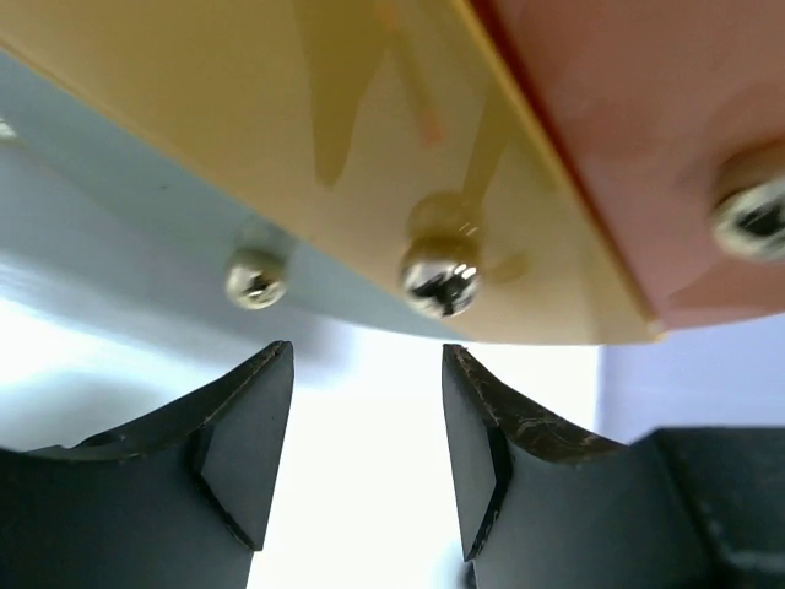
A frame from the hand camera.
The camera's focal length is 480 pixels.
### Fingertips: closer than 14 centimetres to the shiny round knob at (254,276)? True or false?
True

